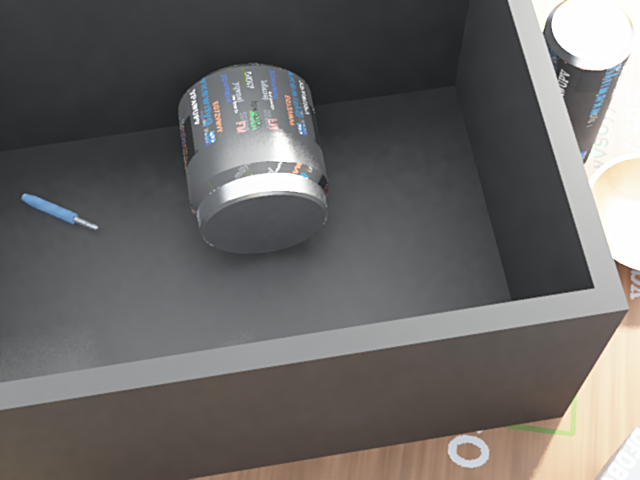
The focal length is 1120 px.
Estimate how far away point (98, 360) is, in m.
0.703
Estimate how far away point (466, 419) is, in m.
0.657
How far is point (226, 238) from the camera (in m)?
0.703
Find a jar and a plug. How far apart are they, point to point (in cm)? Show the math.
Jar: pixel (253, 159), depth ≈ 66.6 cm
Plug: pixel (57, 211), depth ≈ 74.3 cm
Difference in the image plane ≈ 13.7 cm
Depth difference = 74.3 - 66.6 = 7.7 cm
Total distance = √(difference in the image plane² + depth difference²) = √(13.7² + 7.7²) = 15.7 cm
